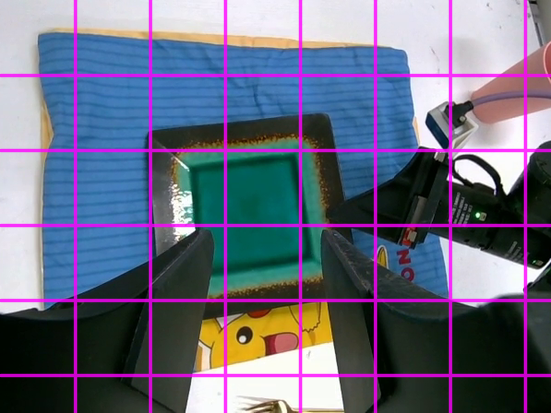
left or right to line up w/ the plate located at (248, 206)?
For the plate located at (248, 206), it's left.
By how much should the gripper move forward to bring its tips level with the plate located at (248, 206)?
Approx. 6.8 in.
